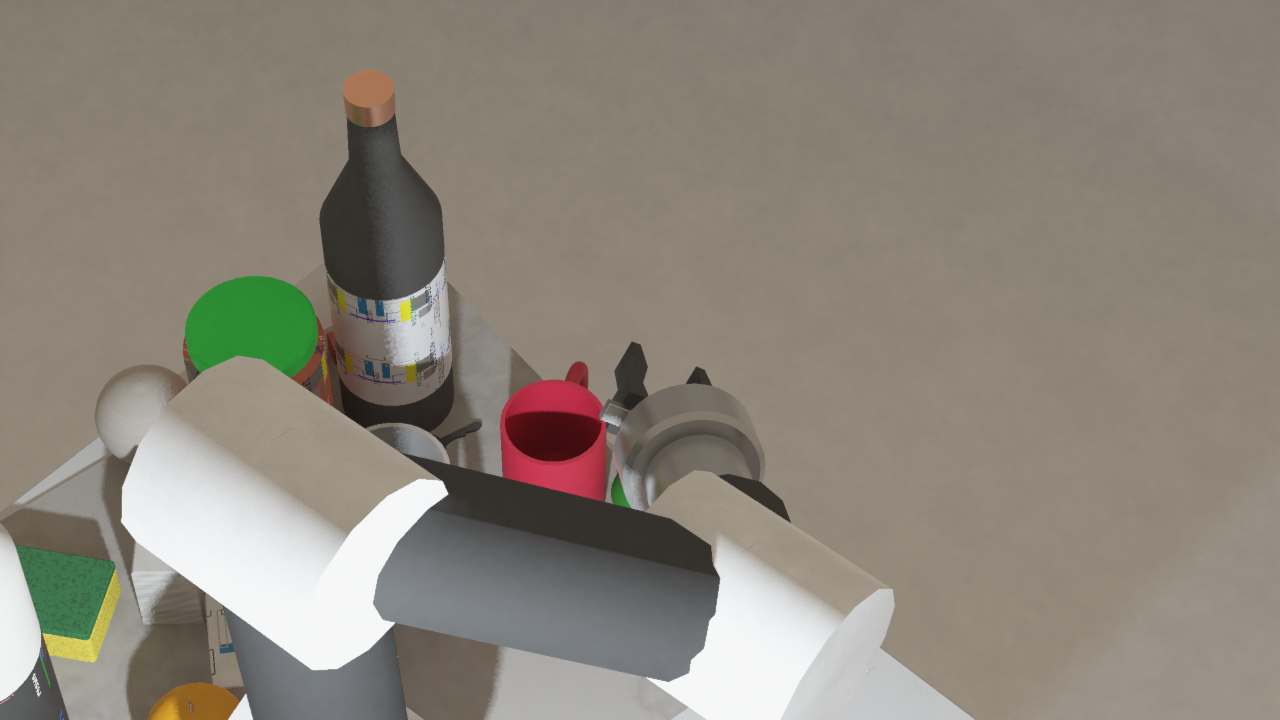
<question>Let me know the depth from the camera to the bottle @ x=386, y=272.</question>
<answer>About 163 cm</answer>
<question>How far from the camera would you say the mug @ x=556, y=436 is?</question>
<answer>About 175 cm</answer>
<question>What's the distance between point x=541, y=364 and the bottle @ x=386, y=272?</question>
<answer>About 120 cm</answer>
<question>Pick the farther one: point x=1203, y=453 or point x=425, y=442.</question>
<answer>Point x=1203, y=453</answer>
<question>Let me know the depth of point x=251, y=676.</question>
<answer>About 133 cm</answer>
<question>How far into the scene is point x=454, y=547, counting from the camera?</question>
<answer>About 125 cm</answer>
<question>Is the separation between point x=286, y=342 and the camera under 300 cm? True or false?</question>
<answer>True</answer>
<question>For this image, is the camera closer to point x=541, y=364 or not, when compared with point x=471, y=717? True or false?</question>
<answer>False</answer>
